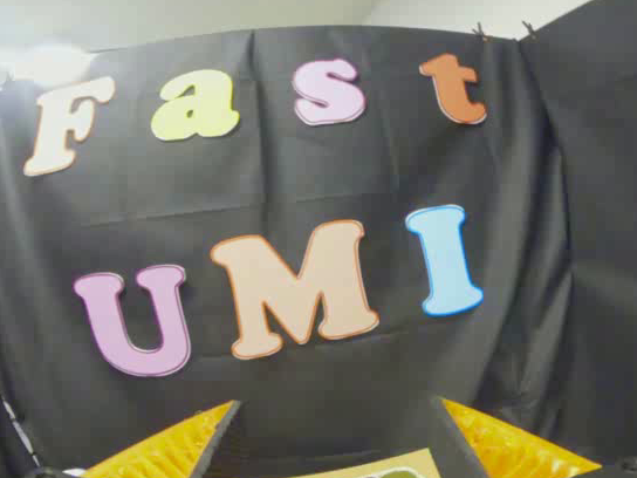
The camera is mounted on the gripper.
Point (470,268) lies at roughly 35.4 in from the camera.
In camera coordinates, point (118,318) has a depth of 32.7 in.
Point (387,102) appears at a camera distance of 36.7 in.
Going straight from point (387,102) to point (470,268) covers 21.0 in.
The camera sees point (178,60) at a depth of 34.8 in.
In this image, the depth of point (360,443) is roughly 32.5 in.
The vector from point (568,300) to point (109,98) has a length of 54.1 in.
